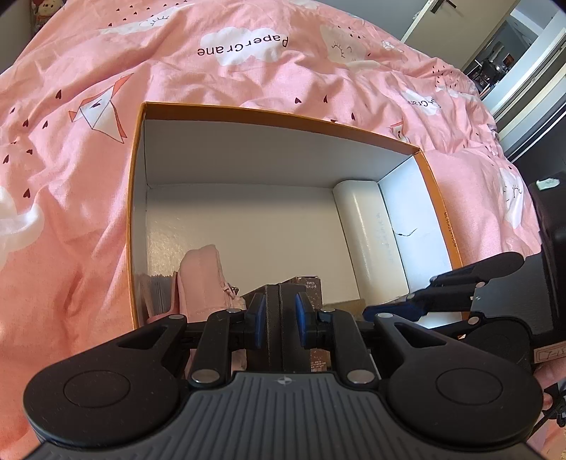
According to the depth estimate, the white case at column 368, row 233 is 29.5 cm from the camera.
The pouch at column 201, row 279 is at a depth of 16.1 cm.
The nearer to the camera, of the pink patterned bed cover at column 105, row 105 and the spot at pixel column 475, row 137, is the pink patterned bed cover at column 105, row 105.
